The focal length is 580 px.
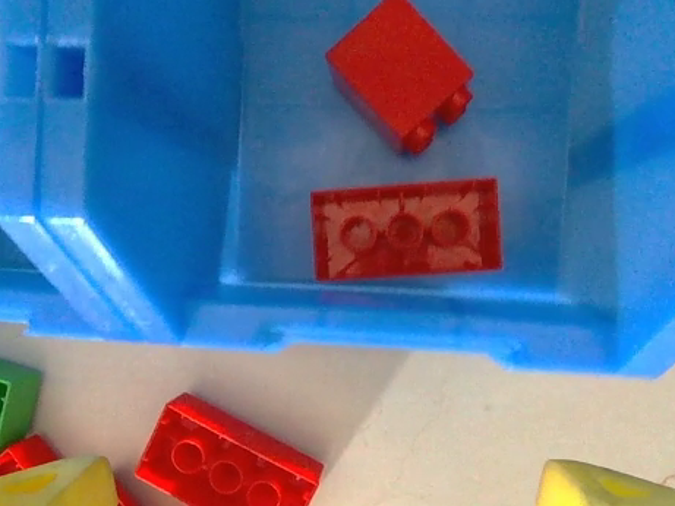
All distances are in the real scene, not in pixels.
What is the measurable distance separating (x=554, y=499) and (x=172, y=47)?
5.77 inches

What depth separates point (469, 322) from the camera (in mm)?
170

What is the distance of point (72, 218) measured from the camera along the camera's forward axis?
4.70 inches

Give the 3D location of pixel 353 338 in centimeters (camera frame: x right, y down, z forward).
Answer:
(0.5, 2.6, 17.1)

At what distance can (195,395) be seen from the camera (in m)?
0.231

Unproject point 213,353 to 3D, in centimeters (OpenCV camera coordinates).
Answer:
(-5.1, 4.1, 23.1)

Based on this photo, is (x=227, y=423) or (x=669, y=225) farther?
(x=227, y=423)

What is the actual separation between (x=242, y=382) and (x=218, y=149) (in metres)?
0.092

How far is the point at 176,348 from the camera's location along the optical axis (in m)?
0.232

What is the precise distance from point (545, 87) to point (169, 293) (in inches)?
6.11

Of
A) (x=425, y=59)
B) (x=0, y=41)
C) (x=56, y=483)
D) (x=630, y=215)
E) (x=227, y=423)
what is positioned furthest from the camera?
(x=227, y=423)

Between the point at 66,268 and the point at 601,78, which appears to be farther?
the point at 601,78

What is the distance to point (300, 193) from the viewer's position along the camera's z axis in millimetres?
226

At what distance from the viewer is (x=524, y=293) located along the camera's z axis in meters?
0.218

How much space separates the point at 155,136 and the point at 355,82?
7.0 centimetres

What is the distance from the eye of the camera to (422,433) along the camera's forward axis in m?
0.223

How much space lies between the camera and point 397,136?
195mm

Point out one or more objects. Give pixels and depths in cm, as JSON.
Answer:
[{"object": "loose red lego", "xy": [229, 471], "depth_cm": 20.9}]
